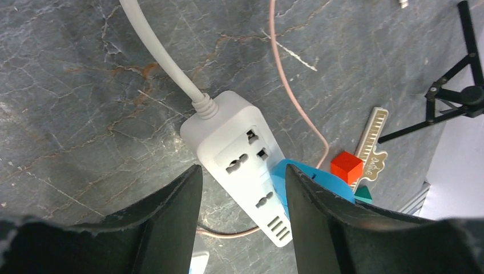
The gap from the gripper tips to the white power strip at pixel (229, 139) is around 2cm.
